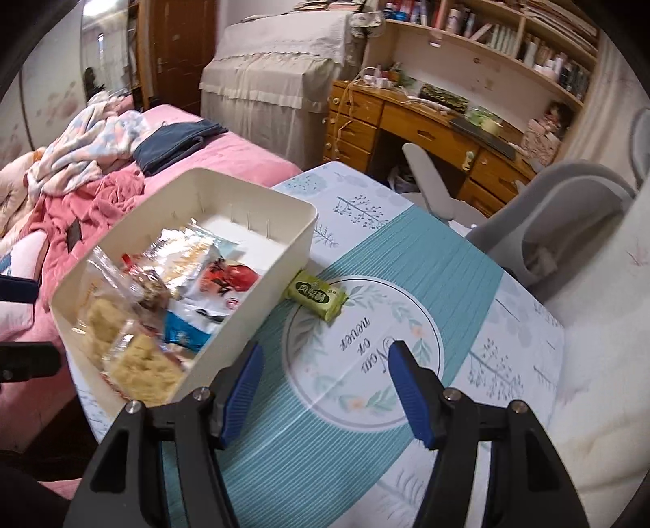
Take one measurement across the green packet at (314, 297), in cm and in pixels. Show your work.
Real size ≈ 4.0 cm
Edge pixels: (308, 308), (325, 281)
Apparent size = sqrt((325 - 308)^2 + (308 - 281)^2) = 32 px
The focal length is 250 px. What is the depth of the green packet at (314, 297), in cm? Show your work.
Depth = focal length * real size / apparent size = 250 * 4.0 / 32 = 31.2 cm
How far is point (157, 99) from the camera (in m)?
1.750
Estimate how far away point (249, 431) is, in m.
0.216
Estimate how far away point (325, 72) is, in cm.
104.5
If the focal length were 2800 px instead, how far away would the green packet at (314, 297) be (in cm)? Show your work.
Depth = focal length * real size / apparent size = 2800 * 4.0 / 32 = 350.0 cm
